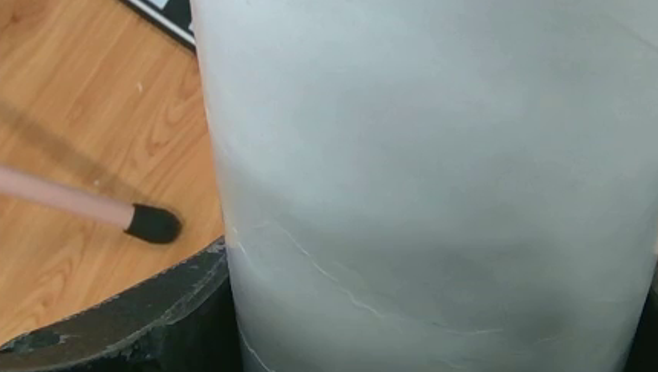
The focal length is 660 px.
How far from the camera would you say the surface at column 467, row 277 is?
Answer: 0.071 m.
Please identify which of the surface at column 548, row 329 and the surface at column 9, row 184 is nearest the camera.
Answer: The surface at column 548, row 329.
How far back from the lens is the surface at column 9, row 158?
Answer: 0.470 m.
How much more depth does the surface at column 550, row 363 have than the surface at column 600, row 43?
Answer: 0.022 m.
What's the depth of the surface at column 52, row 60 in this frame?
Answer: 0.481 m.
